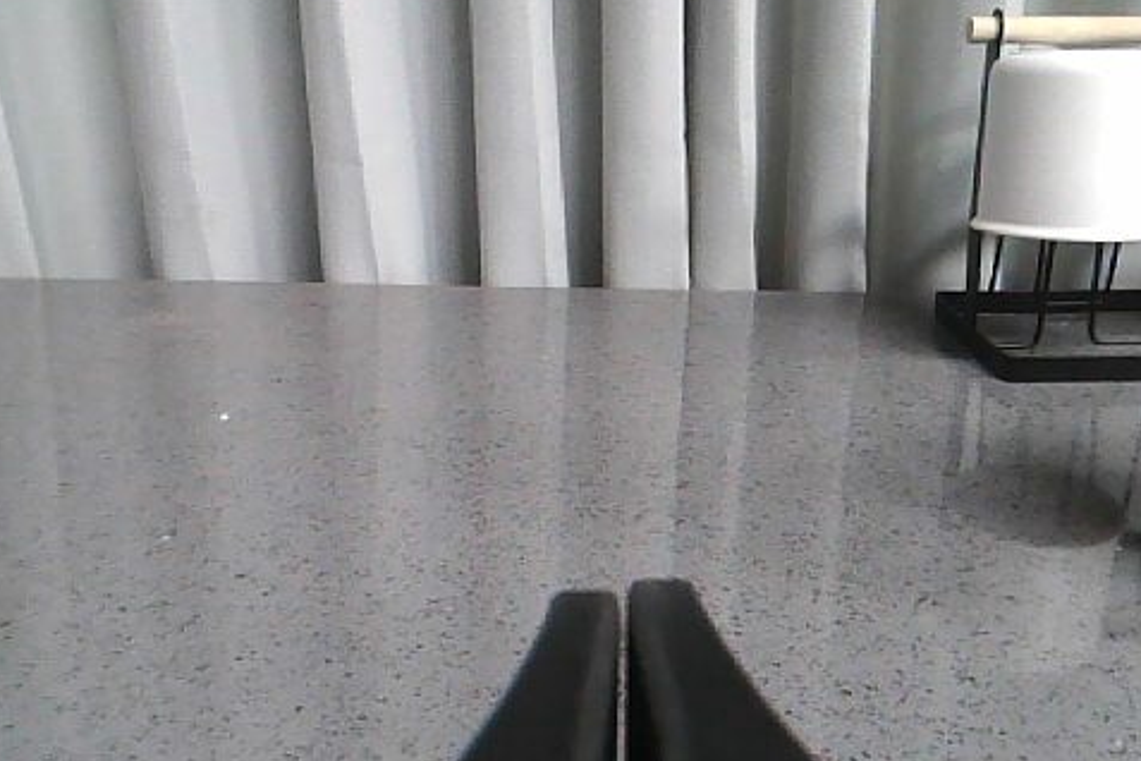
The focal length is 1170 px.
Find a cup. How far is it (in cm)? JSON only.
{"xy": [1077, 139], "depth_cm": 55.5}
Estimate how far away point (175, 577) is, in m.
0.407
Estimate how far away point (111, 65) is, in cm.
76.7
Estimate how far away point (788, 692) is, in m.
0.340
